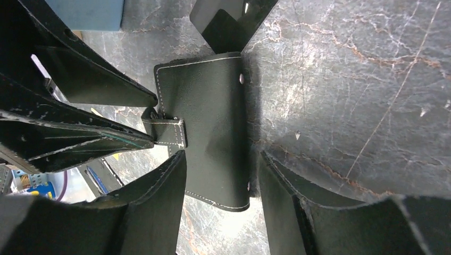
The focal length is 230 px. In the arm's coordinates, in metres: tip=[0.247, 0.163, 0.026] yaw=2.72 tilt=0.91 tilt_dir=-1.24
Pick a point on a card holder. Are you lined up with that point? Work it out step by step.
Card holder: pixel (207, 122)
Spot straight below the gripper: (225, 152)
Offset right in the image ≈ -0.015 m
Offset up in the image ≈ 0.019 m
Image right, in the arm's axes = (cos(yaw), sin(yaw)) = (cos(2.72), sin(2.72)) = (-0.912, 0.409)
Image up, in the arm's axes = (-sin(yaw), cos(yaw)) = (-0.409, -0.912)
Move = offset right × image right + offset up × image up = -0.015 × (-0.912, 0.409) + 0.019 × (-0.409, -0.912) = (0.006, -0.023) m
Target = tip + move = (0.247, 0.163) + (0.006, -0.023) = (0.253, 0.140) m
Distance to move = √(0.006² + (-0.023)²) = 0.024 m
Lined up (within 0.02 m)? 0.024 ≥ 0.02, so no
